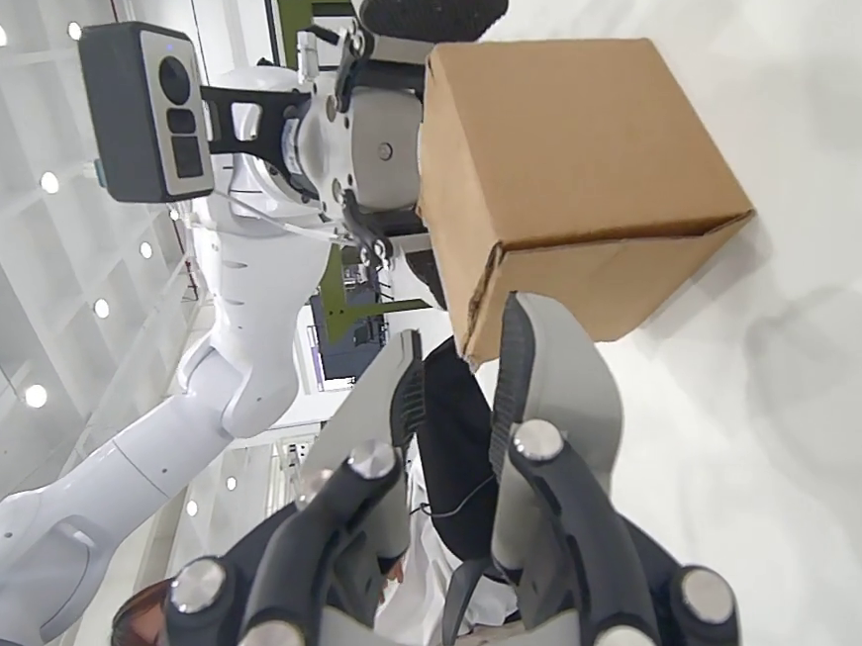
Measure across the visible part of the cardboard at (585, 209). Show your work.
Real size ≈ 11.3 cm
Opposite edges: (557, 41), (608, 339)
Size in pixels = sqrt((608 - 557)^2 + (339 - 41)^2) = 302 px
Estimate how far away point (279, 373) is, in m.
0.489
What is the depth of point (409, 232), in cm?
23.0
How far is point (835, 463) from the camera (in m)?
0.120
